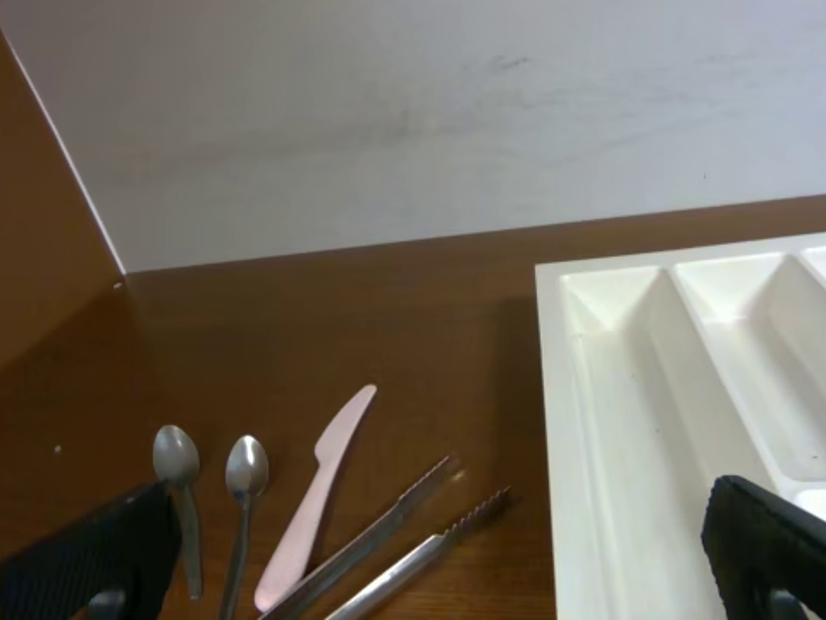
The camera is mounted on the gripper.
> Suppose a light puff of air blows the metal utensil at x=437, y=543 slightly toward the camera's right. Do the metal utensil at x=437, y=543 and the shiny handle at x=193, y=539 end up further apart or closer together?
further apart
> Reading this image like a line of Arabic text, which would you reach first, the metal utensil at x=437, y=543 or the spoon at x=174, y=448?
the metal utensil
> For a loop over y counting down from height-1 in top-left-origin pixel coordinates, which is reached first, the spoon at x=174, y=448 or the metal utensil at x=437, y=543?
the metal utensil
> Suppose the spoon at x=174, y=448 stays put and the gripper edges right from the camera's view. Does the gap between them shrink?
no
